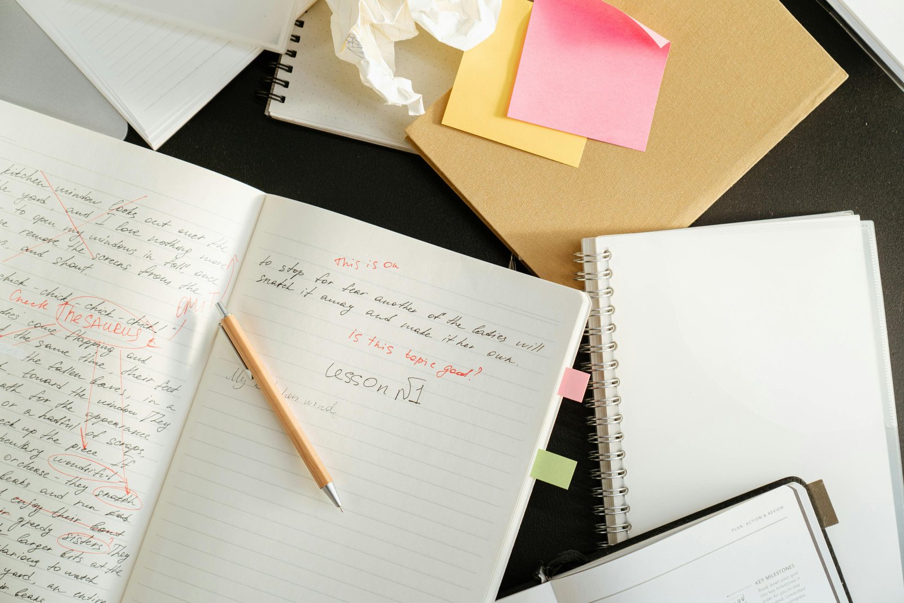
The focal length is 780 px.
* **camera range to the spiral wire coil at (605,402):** 48.3cm.
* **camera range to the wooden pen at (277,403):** 43.2cm.
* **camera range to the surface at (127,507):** 43.1cm.
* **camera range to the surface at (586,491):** 49.4cm.
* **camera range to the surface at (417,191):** 51.1cm.
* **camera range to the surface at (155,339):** 43.4cm.
